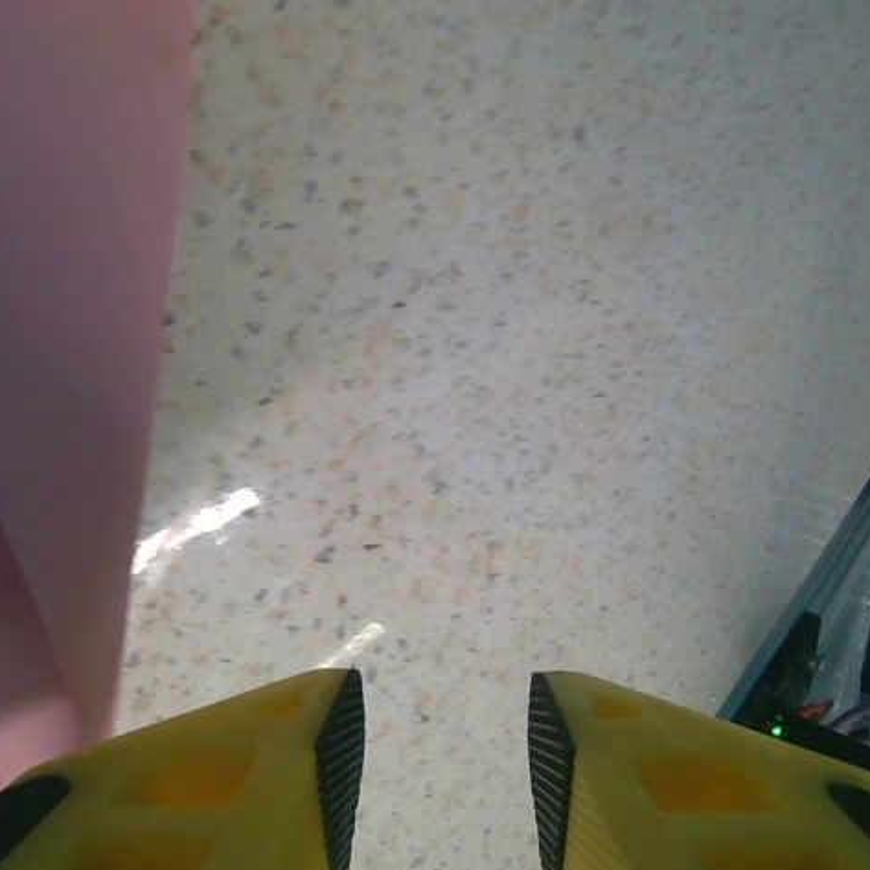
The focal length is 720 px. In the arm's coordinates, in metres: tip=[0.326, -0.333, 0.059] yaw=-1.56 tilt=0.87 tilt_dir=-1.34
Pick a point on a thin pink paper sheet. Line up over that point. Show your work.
Thin pink paper sheet: pixel (17, 127)
Spot straight below the gripper: (240, 584)
Error right in the image ≈ -0.024 m
Error up in the image ≈ 0.071 m
Image right, in the arm's axes = (cos(yaw), sin(yaw)) = (cos(-1.56), sin(-1.56)) = (0.011, -1.000)
Image up, in the arm's axes = (-sin(yaw), cos(yaw)) = (1.000, 0.011)
Move = error right × image right + error up × image up = -0.024 × (0.011, -1.000) + 0.071 × (1.000, 0.011) = (0.071, 0.025) m
Goal = tip + move = (0.326, -0.333) + (0.071, 0.025) = (0.397, -0.308) m
Length of the move = √(0.071² + 0.025²) = 0.075 m
Lined up before the move (within 0.02 m)? 0.075 ≥ 0.02, so no
